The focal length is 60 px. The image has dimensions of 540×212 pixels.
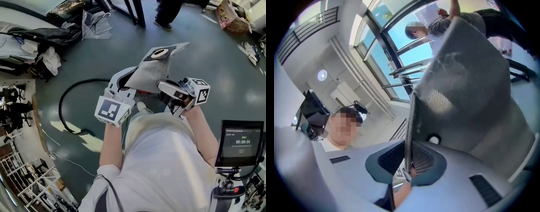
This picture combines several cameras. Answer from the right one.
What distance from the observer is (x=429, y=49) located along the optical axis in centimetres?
91.5
